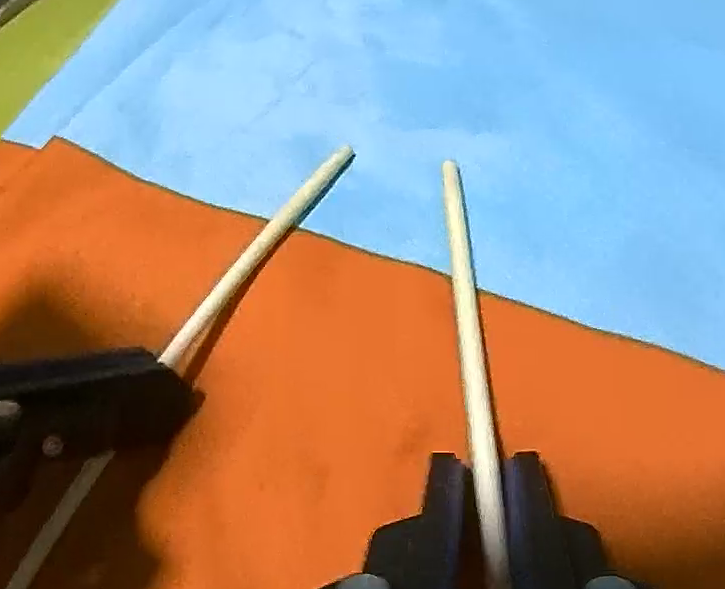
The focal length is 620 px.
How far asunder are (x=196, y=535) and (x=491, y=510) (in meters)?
0.066

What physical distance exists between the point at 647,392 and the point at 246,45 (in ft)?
0.596

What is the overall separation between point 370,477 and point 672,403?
65 mm

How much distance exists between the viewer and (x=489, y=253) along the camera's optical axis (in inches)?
5.73

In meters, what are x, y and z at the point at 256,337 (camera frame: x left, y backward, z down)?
(0.027, -0.152, 0.010)

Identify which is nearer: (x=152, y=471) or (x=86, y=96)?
(x=152, y=471)

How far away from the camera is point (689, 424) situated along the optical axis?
110 mm

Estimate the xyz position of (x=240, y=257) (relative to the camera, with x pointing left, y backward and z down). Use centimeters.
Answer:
(3.3, -16.2, -1.0)

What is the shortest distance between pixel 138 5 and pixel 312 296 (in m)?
0.204

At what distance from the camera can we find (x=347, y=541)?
11.9cm

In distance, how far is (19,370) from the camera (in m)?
0.127

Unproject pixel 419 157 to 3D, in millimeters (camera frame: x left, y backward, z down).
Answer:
(-15, -168, -38)

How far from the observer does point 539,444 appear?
118 mm

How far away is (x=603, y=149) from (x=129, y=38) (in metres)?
0.206

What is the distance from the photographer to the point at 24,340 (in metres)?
0.173

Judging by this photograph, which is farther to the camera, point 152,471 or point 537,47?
point 537,47

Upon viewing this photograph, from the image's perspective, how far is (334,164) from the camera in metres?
0.174

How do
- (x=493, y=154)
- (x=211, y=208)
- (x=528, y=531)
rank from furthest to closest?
(x=211, y=208) → (x=493, y=154) → (x=528, y=531)

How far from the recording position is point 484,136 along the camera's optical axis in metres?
0.166

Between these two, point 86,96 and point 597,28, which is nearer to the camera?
point 597,28

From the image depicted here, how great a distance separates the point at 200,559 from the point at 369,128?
0.126 metres

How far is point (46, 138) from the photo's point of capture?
0.725ft

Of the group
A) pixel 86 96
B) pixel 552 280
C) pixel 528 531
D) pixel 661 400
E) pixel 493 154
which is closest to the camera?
pixel 528 531
